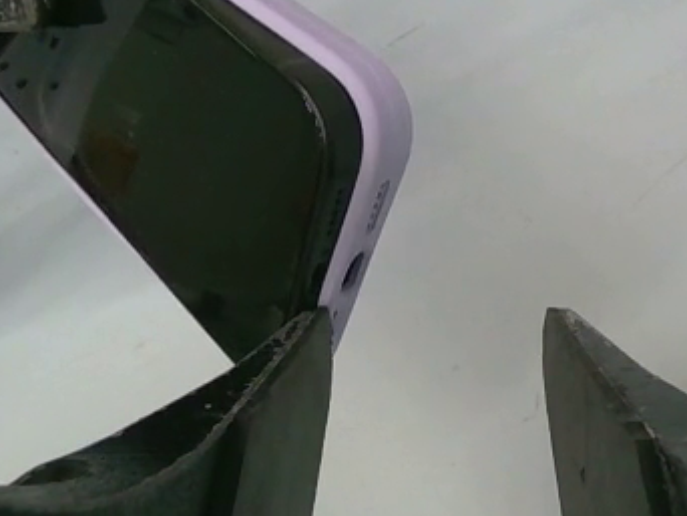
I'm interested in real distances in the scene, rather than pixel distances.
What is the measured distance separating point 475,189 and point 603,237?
0.074m

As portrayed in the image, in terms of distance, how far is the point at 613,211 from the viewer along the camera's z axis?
348mm

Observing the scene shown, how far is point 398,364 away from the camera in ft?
1.148

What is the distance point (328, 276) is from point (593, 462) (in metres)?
0.053

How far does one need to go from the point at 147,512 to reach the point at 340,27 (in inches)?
19.09

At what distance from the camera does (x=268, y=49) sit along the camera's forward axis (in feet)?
0.394

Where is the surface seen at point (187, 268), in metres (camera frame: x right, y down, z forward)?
(-0.029, 0.002, 0.156)

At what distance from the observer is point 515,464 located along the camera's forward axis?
301 mm

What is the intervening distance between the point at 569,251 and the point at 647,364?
0.217 ft

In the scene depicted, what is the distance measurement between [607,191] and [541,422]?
0.383 ft

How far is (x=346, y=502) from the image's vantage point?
32.4 centimetres

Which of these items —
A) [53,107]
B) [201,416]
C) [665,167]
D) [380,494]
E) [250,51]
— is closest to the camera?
[201,416]

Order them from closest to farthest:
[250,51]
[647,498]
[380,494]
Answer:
[647,498] < [250,51] < [380,494]

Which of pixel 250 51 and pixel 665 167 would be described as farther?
pixel 665 167

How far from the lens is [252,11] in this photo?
12.3 centimetres

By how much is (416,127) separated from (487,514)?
0.717ft

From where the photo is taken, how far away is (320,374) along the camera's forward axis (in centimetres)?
14.2

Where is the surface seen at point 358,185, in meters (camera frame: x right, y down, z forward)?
(0.003, -0.011, 0.120)

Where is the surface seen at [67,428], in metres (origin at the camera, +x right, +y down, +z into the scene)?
(-0.136, 0.085, 0.411)

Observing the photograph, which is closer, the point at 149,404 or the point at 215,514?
the point at 215,514

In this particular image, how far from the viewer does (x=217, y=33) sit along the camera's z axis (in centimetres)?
12.8

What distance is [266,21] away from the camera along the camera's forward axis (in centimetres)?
12.1

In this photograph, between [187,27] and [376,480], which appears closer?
[187,27]
